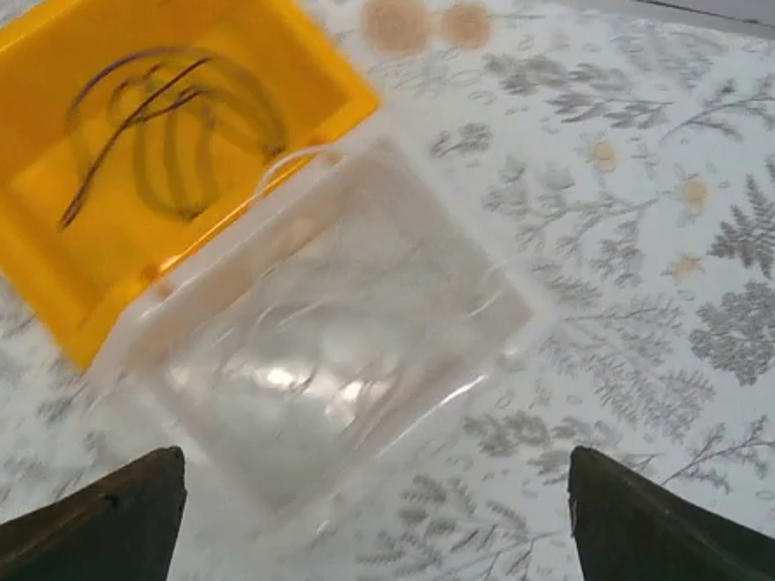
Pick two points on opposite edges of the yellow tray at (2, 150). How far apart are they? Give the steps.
Physical size: about 11.9 cm
Edges: (35, 7), (223, 227)
Size in the image = sqrt((223 - 35)^2 + (227 - 7)^2) = 289 px
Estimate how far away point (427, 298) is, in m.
0.36
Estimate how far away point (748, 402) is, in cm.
38.4
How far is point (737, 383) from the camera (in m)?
0.38
